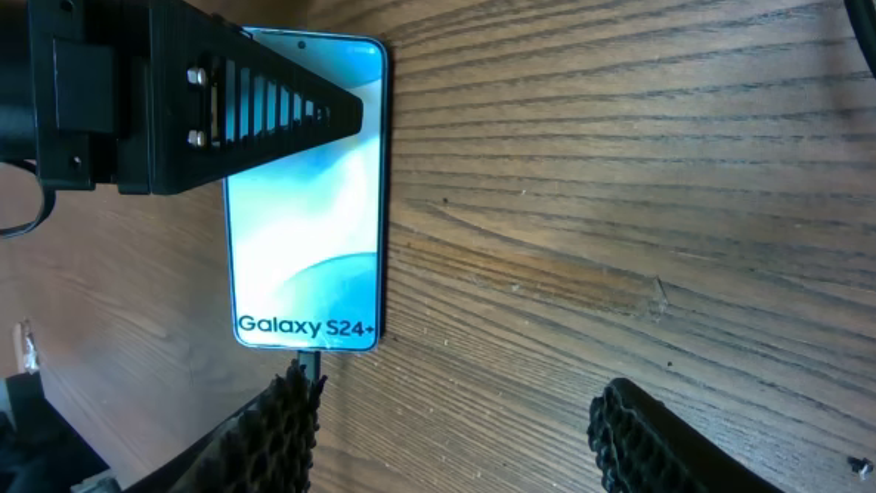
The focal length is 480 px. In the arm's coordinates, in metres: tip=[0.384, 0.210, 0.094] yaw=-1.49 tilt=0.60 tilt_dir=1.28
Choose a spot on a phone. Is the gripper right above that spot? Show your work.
Phone: at (306, 202)
Spot straight below the gripper: (619, 267)
Offset right in the picture ≈ -0.146 m
Offset up in the picture ≈ 0.014 m
Picture right, in the arm's axes = (cos(yaw), sin(yaw)) = (cos(-1.49), sin(-1.49)) = (0.081, -0.997)
Picture up, in the arm's axes = (-sin(yaw), cos(yaw)) = (0.997, 0.081)
Move = offset right * picture right + offset up * picture up = -0.146 * (0.081, -0.997) + 0.014 * (0.997, 0.081) = (0.002, 0.147) m
Target = tip + move = (0.384, 0.210) + (0.002, 0.147) = (0.386, 0.357) m
Distance to move = sqrt(0.002^2 + 0.147^2) = 0.147 m
Lined up (within 0.02 m)? 0.147 >= 0.02, so no
